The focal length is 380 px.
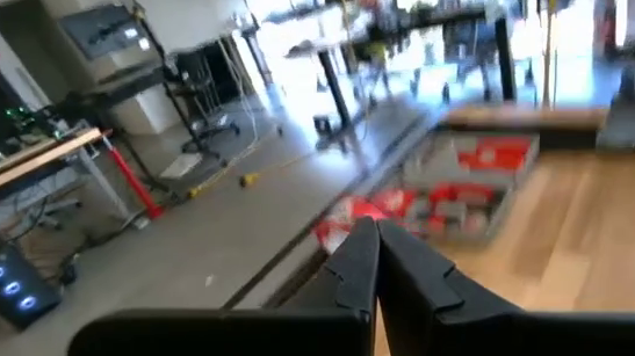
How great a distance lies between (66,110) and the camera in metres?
3.155

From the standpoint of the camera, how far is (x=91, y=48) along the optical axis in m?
3.105

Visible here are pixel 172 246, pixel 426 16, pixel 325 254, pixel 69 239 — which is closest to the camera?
pixel 325 254

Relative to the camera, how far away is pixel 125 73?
3412 mm

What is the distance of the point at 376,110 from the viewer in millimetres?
3515

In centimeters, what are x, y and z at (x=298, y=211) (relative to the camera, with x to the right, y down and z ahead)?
(-11.4, 21.5, 241.8)

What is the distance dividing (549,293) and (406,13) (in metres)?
2.124

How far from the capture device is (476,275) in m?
0.442

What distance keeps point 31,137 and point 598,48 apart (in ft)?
14.648

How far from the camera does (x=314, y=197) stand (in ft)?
8.225

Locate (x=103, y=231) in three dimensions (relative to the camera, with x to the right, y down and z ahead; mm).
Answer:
(-1672, 419, 3029)

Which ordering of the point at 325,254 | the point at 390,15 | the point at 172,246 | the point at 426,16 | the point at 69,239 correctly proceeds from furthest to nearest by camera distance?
1. the point at 69,239
2. the point at 172,246
3. the point at 390,15
4. the point at 426,16
5. the point at 325,254

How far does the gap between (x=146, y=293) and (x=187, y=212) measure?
0.884 metres

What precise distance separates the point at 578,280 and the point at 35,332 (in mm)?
2662

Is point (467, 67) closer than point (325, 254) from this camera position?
No

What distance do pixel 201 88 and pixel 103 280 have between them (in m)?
2.288

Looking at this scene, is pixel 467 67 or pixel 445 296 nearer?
pixel 445 296

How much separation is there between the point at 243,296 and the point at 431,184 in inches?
58.71

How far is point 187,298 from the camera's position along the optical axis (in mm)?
1994

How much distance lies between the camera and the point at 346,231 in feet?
1.632

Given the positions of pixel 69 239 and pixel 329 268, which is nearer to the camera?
pixel 329 268

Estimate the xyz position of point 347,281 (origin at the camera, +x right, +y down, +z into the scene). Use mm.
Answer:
(6, 19, 67)

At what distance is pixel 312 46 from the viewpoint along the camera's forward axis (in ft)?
8.561
